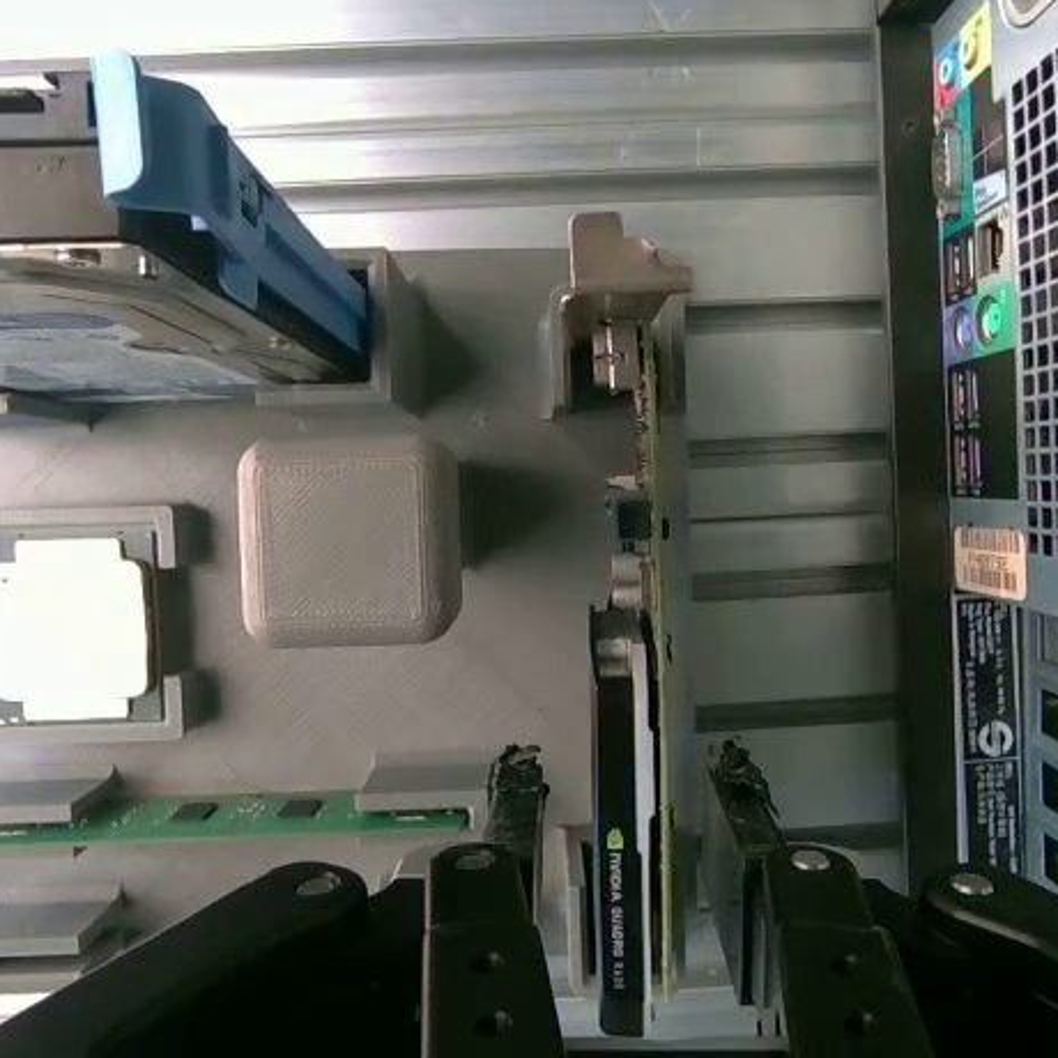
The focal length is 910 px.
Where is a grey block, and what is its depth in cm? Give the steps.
Location: (348, 518)
Endpoints: (240, 545), (458, 536)
Size in pixels = sqrt((458 - 240)**2 + (545 - 536)**2) = 218 px
Real size ~ 3.0 cm
Distance from the camera = focal length * real size / size in pixels = 910 * 3.0 / 218 = 12.5 cm
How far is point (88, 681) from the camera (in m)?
0.245
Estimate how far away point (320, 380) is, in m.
0.226
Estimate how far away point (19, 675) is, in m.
0.244
